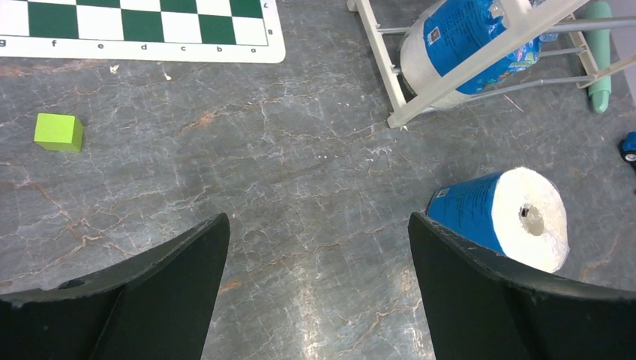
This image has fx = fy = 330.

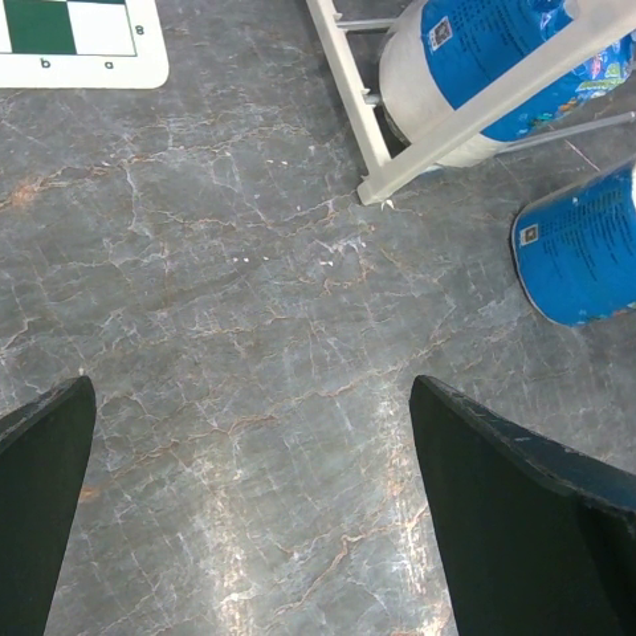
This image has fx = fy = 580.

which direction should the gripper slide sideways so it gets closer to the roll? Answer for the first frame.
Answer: right
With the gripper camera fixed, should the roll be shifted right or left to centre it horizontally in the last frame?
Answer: left
